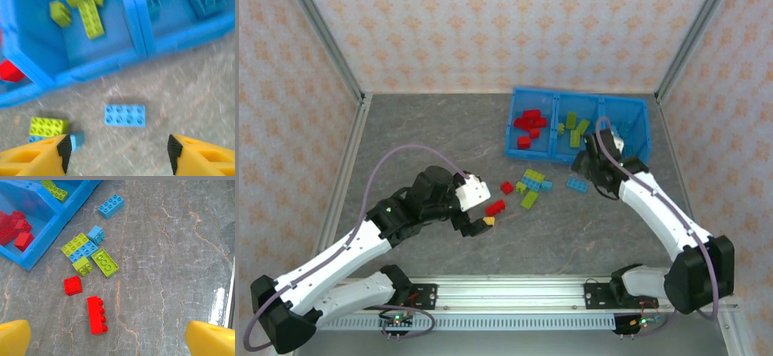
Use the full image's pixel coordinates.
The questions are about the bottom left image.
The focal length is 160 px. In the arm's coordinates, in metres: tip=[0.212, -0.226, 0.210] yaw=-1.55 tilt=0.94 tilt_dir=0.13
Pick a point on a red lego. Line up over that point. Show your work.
Red lego: at (96, 315)
Where the gripper would land: (127, 342)
Offset right in the picture ≈ -0.048 m
Offset up in the picture ≈ 0.043 m
Picture right, in the arm's axes = (cos(yaw), sin(yaw)) = (cos(-1.55), sin(-1.55)) = (0.021, -1.000)
Picture up, in the arm's axes = (-sin(yaw), cos(yaw)) = (1.000, 0.021)
Move = offset right × picture right + offset up × picture up = -0.048 × (0.021, -1.000) + 0.043 × (1.000, 0.021) = (0.042, 0.049) m
New position = tip + move = (0.212, -0.226) + (0.042, 0.049) = (0.254, -0.177) m
Length of the move = √(0.042² + 0.049²) = 0.065 m
Already lined up (within 0.02 m)? 0.065 ≥ 0.02, so no
